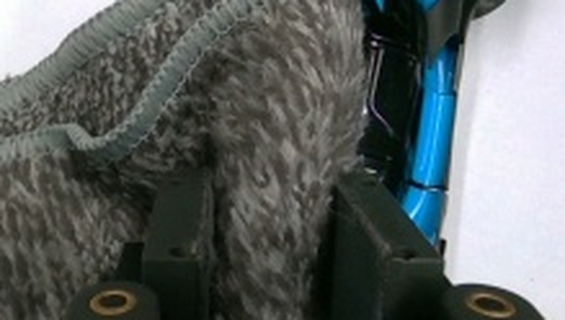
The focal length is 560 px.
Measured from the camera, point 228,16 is 9.8 cm away.
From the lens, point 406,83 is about 13.8 cm away.
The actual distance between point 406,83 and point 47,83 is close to 8.4 cm.
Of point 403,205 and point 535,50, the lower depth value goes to point 403,205.
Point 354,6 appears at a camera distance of 10.0 cm.
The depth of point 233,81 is 9.6 cm.
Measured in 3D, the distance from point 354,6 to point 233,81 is 2.5 cm.
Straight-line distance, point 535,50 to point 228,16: 11.3 cm.
